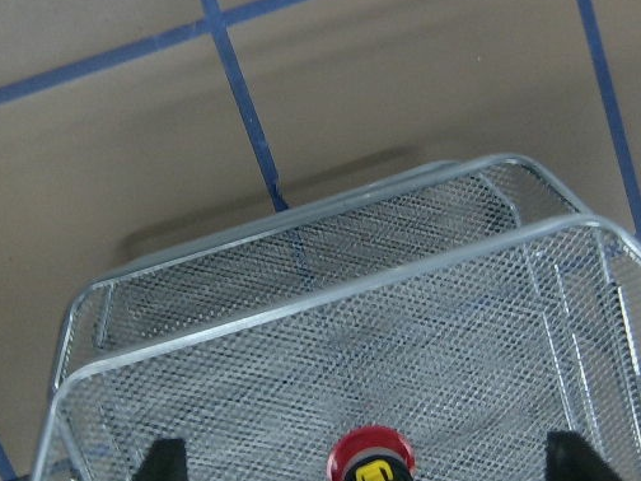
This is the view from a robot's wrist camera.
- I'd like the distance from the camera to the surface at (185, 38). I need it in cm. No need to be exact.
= 37
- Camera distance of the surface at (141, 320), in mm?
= 392
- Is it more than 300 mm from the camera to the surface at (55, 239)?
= Yes.
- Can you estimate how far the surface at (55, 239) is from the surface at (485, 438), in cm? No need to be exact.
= 31
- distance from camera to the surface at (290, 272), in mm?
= 398
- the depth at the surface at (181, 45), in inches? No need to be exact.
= 15
